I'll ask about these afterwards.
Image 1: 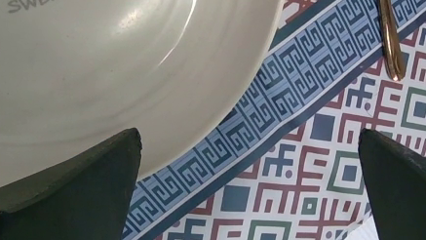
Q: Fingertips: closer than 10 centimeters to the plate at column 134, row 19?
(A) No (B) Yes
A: B
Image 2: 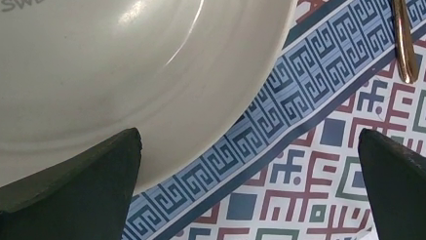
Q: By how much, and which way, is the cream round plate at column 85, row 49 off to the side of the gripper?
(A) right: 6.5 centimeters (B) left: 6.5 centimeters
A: B
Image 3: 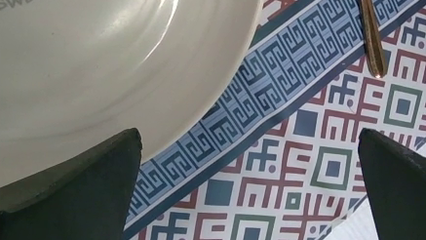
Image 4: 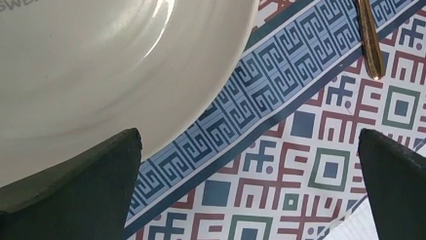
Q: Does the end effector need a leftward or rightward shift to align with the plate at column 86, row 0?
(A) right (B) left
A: B
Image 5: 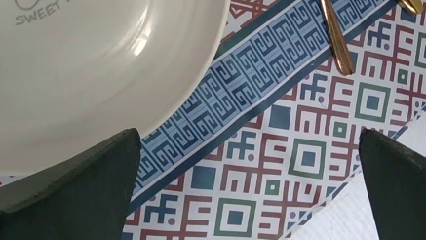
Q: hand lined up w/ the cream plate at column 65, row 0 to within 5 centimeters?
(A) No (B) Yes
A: A
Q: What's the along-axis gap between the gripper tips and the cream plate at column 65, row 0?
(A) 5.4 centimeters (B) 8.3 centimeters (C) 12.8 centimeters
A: B
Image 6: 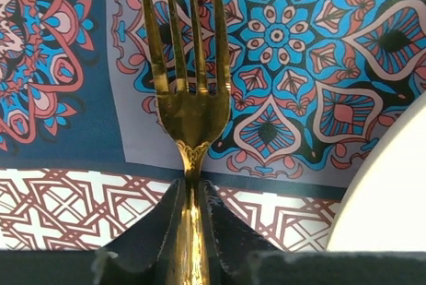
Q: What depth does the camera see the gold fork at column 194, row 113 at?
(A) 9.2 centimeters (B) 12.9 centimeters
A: B
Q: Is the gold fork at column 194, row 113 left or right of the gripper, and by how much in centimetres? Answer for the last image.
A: Right: 0.1 centimeters.
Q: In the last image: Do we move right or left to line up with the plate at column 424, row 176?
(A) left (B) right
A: B
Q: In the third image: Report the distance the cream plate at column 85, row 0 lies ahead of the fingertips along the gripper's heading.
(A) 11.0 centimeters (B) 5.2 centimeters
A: B
